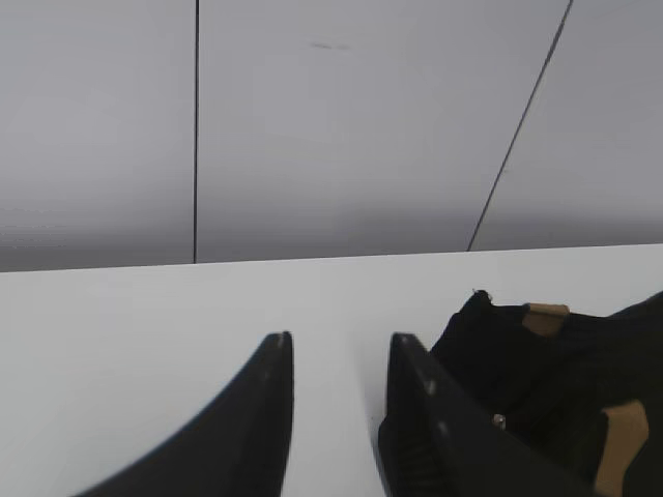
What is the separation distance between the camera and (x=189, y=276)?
20.47 inches

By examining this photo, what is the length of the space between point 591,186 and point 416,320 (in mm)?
430

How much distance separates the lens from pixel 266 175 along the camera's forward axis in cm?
63.5

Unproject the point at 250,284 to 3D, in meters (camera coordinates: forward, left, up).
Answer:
(0.520, 0.087, -0.051)

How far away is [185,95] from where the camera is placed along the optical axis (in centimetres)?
54.6

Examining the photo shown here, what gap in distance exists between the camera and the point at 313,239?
71.5cm

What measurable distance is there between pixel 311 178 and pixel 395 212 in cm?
13.9

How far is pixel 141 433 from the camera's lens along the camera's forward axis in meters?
0.376

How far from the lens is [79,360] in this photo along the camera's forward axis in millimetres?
422

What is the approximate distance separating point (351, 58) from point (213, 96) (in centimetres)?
15.8

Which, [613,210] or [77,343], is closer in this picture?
[77,343]

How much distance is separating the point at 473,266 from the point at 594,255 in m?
0.186

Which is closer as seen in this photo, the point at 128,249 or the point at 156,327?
the point at 156,327

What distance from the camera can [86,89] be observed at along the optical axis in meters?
0.519

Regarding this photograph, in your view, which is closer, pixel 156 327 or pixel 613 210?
pixel 156 327

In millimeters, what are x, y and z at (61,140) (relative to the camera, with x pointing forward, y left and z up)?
(543, 290, 99)

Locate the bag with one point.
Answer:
(539, 362)

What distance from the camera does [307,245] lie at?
0.720 m
